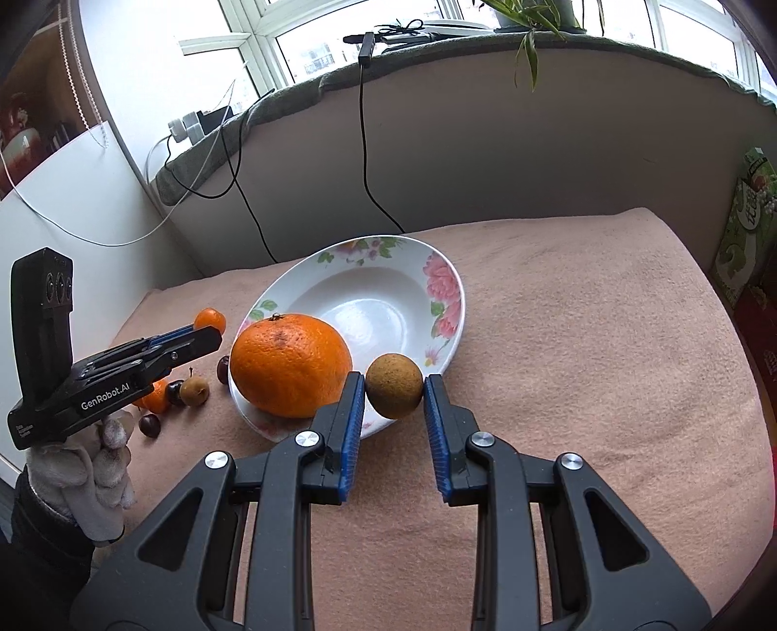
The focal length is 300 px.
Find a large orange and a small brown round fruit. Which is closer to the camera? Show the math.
Large orange: at (290, 363), depth ≈ 14.1 cm
Small brown round fruit: at (394, 392), depth ≈ 11.2 cm
Depths: 11.2 < 14.1
Closer: small brown round fruit
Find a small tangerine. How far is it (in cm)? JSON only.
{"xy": [210, 320], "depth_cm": 18.6}
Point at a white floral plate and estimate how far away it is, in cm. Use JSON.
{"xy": [445, 286], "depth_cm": 19.4}
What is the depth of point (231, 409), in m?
0.211
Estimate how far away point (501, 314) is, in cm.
19.8
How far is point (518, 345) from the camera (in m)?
0.177
